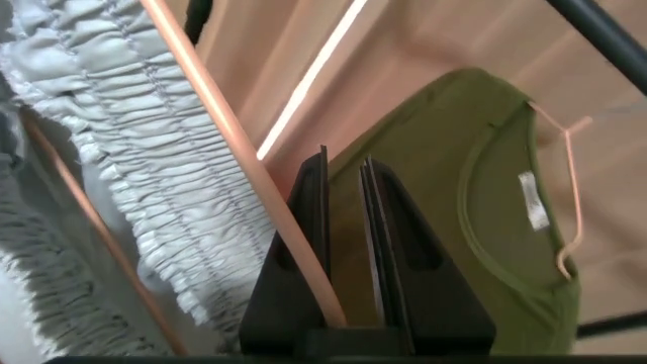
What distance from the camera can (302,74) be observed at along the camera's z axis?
64.3cm

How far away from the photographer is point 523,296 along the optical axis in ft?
1.106

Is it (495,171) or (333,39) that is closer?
(495,171)

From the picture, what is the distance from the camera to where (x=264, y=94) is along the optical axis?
70.8 centimetres

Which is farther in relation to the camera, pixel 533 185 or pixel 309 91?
pixel 309 91

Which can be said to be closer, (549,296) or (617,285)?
(549,296)

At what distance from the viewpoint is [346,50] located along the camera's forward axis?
0.577 metres

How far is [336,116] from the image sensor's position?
0.684 m

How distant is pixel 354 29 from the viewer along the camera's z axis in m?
0.547

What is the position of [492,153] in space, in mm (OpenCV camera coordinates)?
(209, -37, 399)

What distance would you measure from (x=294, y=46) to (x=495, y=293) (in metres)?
0.514

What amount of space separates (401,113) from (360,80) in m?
0.113

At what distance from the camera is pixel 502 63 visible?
1.607 feet

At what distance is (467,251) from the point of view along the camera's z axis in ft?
1.283

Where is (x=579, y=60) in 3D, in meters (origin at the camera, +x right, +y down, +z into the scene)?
(0.361, -0.173, 0.453)

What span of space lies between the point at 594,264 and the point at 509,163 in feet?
1.504

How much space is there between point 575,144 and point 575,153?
1.7cm

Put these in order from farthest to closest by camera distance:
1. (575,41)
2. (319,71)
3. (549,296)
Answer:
1. (319,71)
2. (575,41)
3. (549,296)

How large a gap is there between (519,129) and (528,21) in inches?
6.91

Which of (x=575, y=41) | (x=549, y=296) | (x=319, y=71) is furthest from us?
(x=319, y=71)

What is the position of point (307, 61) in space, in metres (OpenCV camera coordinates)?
(-0.026, -0.233, 0.621)

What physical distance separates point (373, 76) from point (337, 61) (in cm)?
7.2

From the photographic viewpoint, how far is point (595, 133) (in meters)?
0.494
